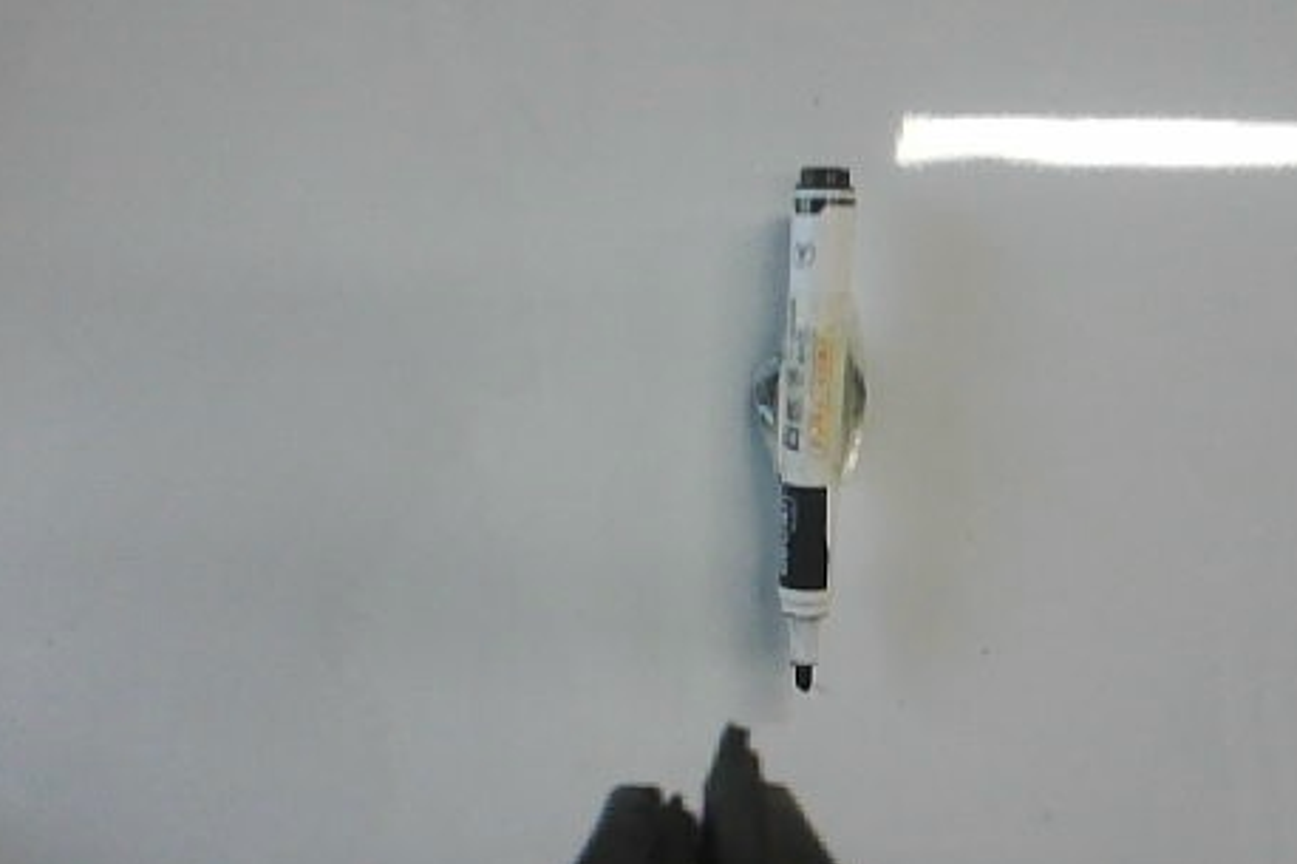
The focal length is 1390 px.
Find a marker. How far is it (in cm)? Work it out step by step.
Position in the image: (814, 349)
Edges: (799, 689), (825, 169)
Size in the image = sqrt((825 - 799)^2 + (689 - 169)^2) = 521 px
Real size ≈ 14.0 cm
Distance = focal length * real size / size in the image = 1390 * 14.0 / 521 = 37.4 cm
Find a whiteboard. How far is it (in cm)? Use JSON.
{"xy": [298, 318], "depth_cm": 38.0}
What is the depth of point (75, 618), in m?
0.404
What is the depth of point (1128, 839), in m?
0.401
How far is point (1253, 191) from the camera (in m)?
0.358
